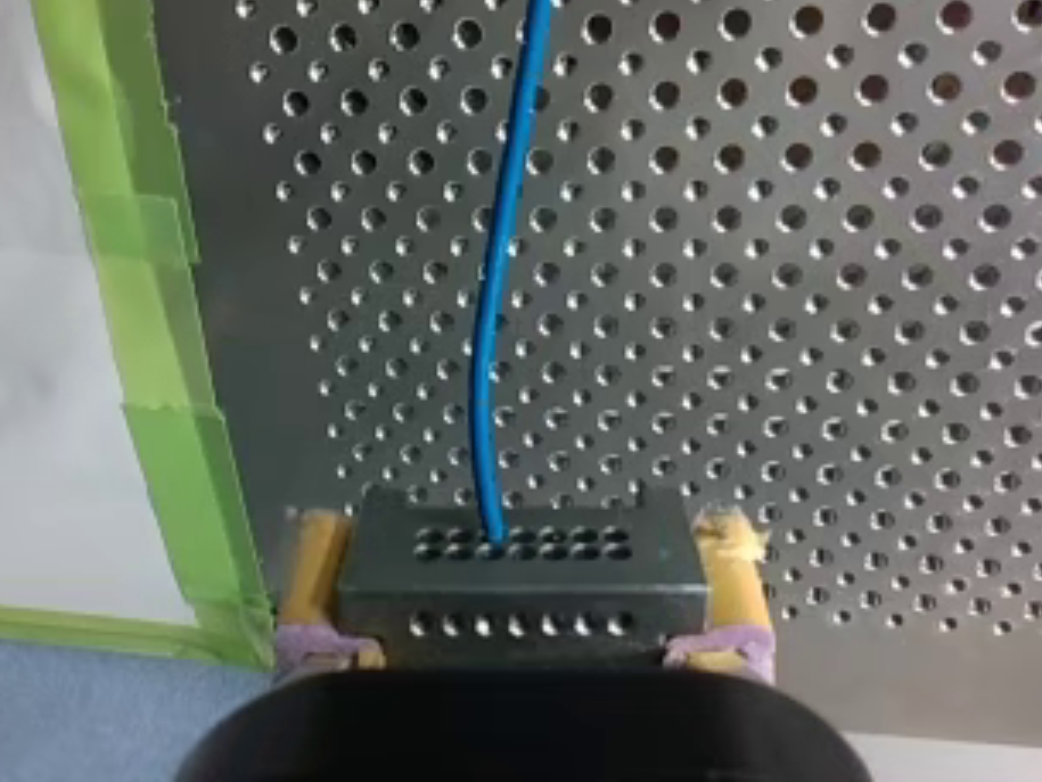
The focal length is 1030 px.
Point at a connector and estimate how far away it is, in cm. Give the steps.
Location: (517, 609)
Opposite edges: (339, 579), (698, 574)
Size in pixels = √((698 − 339)² + (579 − 574)²) = 359 px
Real size ≈ 3.9 cm
Distance from the camera = focal length × real size / size in pixels = 1030 × 3.9 / 359 = 11.2 cm
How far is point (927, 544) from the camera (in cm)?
38.6
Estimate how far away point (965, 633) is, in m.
0.405
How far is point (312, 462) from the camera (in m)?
0.417
